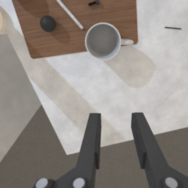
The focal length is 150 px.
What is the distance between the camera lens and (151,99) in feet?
1.665

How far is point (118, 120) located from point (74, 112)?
0.157 m

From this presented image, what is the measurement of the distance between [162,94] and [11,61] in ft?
2.996

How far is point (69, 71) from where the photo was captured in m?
0.478

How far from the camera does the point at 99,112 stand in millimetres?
534

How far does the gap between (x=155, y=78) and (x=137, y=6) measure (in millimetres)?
215

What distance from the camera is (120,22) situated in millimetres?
414

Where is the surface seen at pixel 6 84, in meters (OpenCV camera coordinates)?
(-0.486, -0.053, 0.897)

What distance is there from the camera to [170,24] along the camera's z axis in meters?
0.412

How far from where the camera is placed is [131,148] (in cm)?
179.7

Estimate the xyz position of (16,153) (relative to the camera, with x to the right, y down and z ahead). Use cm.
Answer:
(-89.0, 68.6, 185.9)

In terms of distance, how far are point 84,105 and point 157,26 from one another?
1.066 ft

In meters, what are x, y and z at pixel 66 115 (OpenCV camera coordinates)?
(-0.093, 0.072, 0.541)

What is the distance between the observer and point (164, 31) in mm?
420

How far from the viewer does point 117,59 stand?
457mm

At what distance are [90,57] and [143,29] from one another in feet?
0.551

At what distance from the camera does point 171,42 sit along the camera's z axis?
431 mm
